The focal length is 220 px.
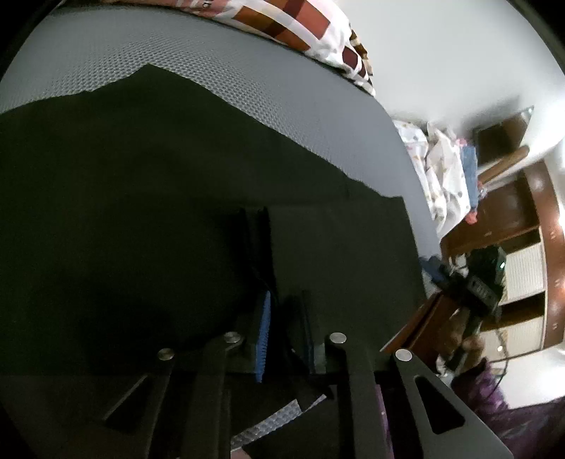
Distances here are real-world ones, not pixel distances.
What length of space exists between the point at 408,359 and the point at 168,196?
13.4 cm

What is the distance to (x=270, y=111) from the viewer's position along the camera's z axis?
0.195 meters

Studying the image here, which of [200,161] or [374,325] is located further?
[374,325]

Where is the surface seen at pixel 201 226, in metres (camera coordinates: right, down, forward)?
(-0.044, -0.006, 0.113)

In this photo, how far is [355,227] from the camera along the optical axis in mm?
200

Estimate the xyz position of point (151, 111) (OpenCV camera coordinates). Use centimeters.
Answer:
(-8.1, -7.7, 10.0)

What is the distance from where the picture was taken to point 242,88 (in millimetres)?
180

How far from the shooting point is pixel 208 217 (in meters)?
0.117

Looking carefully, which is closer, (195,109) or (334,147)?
(195,109)

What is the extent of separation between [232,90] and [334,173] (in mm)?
132

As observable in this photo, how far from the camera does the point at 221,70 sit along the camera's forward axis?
0.168 meters

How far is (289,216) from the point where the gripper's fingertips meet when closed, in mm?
53

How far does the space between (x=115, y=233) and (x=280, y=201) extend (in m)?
0.110

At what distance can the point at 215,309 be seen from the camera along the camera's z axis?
0.352 ft

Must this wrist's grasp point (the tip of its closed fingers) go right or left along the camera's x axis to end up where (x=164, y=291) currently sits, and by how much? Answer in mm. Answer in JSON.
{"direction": "left", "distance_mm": 57}

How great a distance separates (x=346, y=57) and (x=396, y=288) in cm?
47.2

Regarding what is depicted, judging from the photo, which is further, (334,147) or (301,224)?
(334,147)

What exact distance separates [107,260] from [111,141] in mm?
65

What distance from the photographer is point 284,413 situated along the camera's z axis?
0.345 feet

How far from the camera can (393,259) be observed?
0.236 metres

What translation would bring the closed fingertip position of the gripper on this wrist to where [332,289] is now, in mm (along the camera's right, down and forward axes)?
(39, 6, 30)

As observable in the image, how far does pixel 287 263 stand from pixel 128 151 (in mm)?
118

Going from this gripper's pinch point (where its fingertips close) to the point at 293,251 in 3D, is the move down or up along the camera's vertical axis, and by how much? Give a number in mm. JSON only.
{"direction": "up", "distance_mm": 25}

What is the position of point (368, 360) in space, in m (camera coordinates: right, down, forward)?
(0.030, 0.043, 0.064)

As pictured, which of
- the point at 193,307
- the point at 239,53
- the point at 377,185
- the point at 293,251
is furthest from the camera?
the point at 377,185

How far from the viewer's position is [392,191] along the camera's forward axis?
0.354 m

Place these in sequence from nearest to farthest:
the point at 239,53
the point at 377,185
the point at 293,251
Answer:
the point at 293,251, the point at 239,53, the point at 377,185
